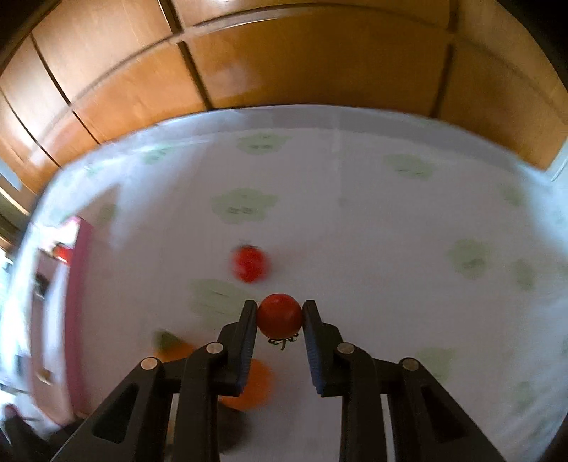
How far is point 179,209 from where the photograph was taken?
8.85 inches

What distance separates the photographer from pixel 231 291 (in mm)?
179

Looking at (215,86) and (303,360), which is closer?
(303,360)

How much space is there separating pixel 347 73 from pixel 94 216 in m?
0.441

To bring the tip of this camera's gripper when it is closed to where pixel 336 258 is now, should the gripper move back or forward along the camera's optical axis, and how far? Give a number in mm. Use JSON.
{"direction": "forward", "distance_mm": 50}

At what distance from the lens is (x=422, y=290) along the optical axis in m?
0.156

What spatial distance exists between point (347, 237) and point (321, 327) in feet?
0.359

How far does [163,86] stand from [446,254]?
1.590 feet

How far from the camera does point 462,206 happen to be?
17.9 centimetres

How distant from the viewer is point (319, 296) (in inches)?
6.61

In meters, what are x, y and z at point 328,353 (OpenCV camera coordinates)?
(0.019, 0.041, 0.077)

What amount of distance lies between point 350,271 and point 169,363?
0.482 feet

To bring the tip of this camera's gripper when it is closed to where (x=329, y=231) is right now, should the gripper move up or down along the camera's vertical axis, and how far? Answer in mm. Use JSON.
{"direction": "up", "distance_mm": 51}

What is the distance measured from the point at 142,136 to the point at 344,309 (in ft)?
1.469

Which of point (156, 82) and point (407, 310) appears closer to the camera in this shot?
point (407, 310)

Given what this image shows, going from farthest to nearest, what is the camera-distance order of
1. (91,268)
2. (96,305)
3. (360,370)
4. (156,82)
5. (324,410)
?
1. (156,82)
2. (91,268)
3. (96,305)
4. (324,410)
5. (360,370)

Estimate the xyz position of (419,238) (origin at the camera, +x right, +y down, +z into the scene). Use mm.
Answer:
(131, -8, 174)

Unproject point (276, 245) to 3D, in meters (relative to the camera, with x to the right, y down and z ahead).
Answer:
(-0.003, -0.002, 0.191)

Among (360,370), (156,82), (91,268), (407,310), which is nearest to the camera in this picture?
(360,370)

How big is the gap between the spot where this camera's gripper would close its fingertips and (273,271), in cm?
5.6

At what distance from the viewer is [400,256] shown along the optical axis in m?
0.171

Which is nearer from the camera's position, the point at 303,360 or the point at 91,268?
the point at 303,360

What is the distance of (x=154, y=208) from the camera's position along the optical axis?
0.761 feet

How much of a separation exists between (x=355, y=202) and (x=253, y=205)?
0.328 feet

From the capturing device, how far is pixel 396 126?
9.38 inches

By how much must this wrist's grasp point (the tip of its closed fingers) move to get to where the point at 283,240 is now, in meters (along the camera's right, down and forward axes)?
(0.002, -0.043, 0.063)

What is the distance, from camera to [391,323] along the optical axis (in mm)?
150
